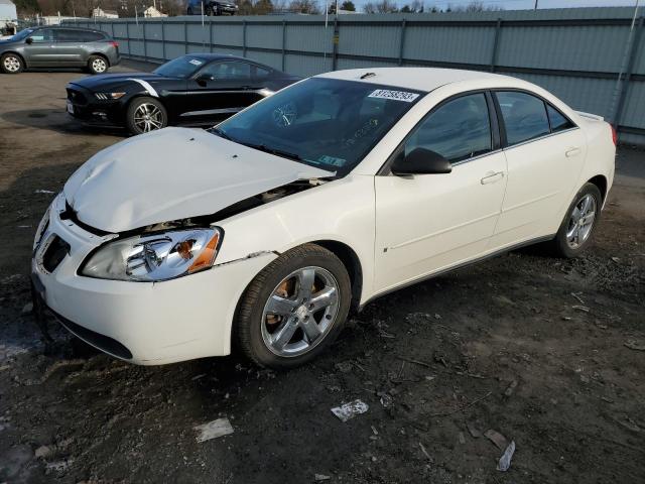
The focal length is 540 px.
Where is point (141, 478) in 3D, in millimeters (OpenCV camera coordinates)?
(-759, 992, 2260)

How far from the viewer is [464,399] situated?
9.37ft

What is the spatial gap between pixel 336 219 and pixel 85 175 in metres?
1.59

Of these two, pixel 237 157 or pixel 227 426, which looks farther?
pixel 237 157

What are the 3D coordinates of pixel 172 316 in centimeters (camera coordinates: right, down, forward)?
(-69, 34, 247)

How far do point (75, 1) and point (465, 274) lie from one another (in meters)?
85.5

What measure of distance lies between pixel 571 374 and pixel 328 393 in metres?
1.45

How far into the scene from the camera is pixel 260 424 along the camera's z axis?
2.61m

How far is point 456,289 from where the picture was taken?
4.14 meters

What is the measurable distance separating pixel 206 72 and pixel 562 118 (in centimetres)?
674

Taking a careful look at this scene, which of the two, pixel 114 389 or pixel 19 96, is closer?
pixel 114 389

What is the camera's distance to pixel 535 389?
2977 millimetres

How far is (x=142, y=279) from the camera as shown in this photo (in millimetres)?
2428

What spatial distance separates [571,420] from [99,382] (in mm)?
2453

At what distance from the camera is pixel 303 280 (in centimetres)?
289

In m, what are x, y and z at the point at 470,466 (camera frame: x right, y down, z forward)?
(0.66, 1.00, 2.41)

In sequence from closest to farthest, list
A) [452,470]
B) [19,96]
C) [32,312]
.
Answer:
[452,470], [32,312], [19,96]

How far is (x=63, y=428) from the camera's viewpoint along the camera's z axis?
251cm

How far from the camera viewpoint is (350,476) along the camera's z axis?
2320 mm

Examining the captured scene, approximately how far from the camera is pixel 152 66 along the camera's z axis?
27.3 metres

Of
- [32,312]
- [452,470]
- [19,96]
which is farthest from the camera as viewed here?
[19,96]

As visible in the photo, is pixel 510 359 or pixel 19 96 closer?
pixel 510 359

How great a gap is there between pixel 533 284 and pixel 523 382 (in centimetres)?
150
